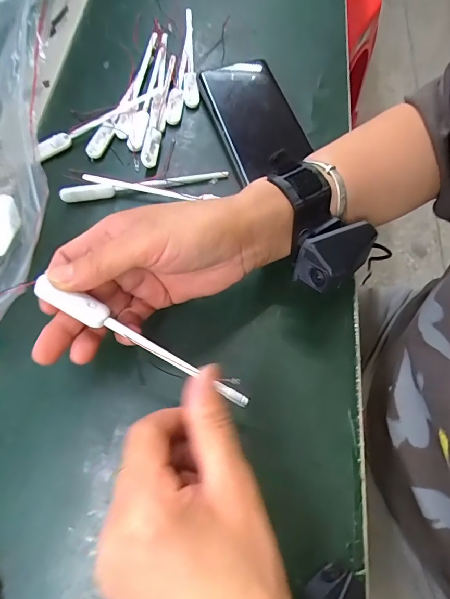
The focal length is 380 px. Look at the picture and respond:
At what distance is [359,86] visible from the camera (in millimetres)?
1156

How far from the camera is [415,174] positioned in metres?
0.31

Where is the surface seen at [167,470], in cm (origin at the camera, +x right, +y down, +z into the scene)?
(-2.7, 7.9, 17.7)

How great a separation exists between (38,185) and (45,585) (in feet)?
0.84

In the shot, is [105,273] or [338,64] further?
[338,64]

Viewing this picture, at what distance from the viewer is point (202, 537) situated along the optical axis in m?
0.16

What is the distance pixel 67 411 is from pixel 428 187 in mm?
328

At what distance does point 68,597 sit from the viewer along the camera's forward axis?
0.743 ft

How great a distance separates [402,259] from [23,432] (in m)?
1.11

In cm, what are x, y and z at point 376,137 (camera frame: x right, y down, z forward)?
(11.7, -12.6, 29.8)

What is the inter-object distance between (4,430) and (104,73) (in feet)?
1.17

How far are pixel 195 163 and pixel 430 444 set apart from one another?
0.32 meters

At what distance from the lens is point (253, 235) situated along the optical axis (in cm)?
24.0

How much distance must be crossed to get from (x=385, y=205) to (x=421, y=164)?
0.04 meters

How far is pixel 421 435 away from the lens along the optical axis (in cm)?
33.0

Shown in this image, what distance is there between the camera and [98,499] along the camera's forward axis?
246 mm

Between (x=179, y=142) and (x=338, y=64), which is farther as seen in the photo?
(x=338, y=64)

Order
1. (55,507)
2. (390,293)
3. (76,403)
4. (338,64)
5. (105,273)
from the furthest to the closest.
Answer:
(390,293)
(338,64)
(76,403)
(55,507)
(105,273)

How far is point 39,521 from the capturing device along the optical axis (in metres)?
0.24

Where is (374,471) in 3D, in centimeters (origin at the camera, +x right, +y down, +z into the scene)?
(15.4, 17.8, 39.6)

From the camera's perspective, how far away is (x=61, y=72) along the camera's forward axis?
0.40m

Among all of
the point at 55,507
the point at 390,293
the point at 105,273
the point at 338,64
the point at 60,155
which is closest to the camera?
the point at 105,273

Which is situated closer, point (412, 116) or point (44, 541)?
point (44, 541)
